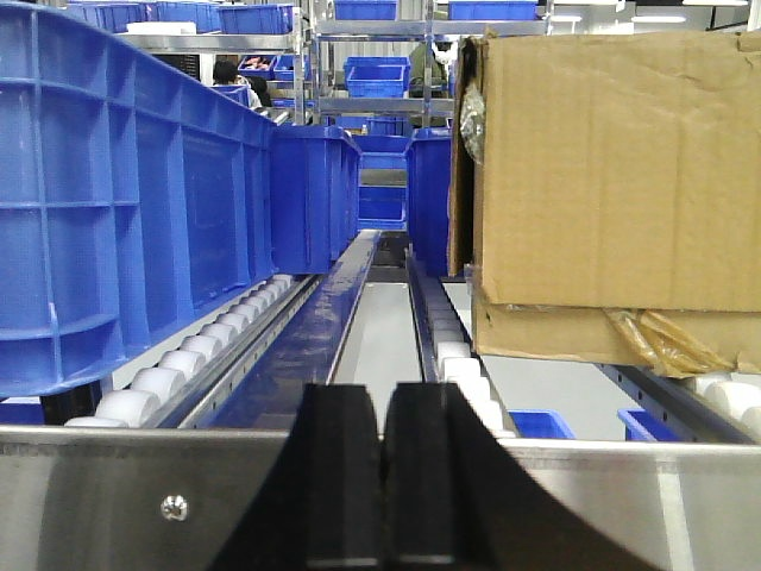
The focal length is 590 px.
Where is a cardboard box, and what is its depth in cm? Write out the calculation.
Position in the image: (607, 192)
Opposite edges: (613, 36), (613, 364)
Size in pixels = 364 − 36 = 328 px
Actual size ≈ 19.1 cm
Depth = focal length × actual size ÷ size in pixels = 590 × 19.1 ÷ 328 = 34.4 cm
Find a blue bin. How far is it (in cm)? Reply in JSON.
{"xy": [108, 227], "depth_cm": 28.6}
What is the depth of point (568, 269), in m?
0.345
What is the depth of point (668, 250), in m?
0.339
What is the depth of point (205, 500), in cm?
21.0
